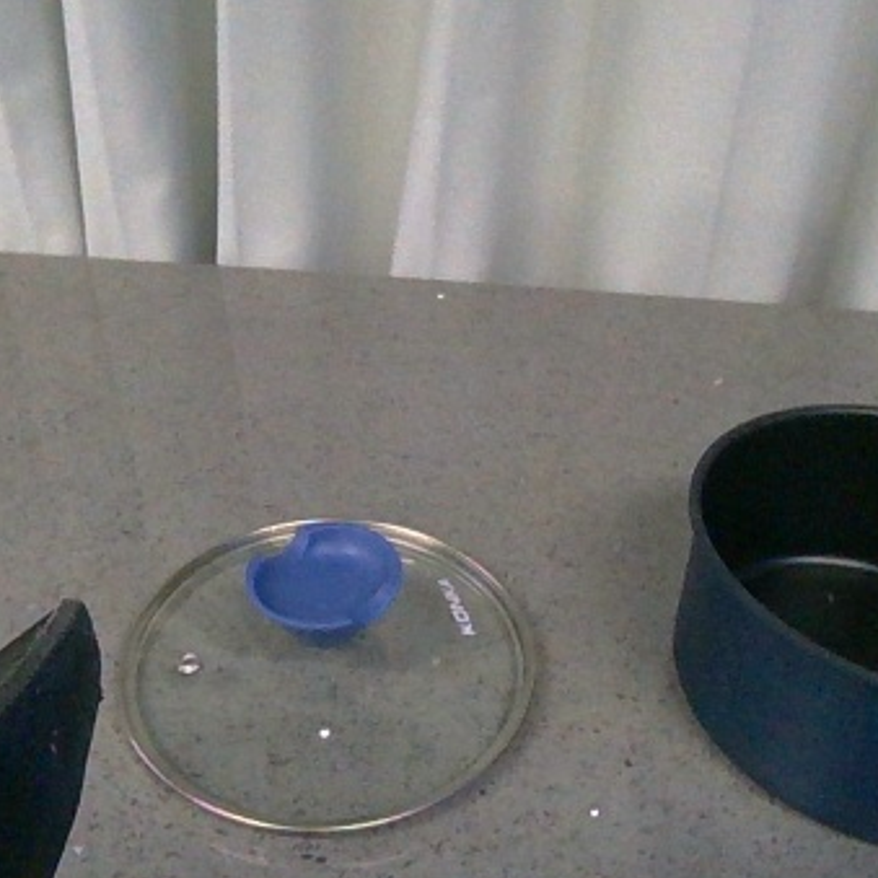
**Question:** Judging by the photo, is the pot at [850, 527] more to the left or more to the right than the lid?
**Answer:** right

**Question:** To get to the lid, does the pot at [850, 527] need to travel up or down in the frame?
**Answer:** down

**Question:** Is the width of the lid under 0.05 metres?
**Answer:** No

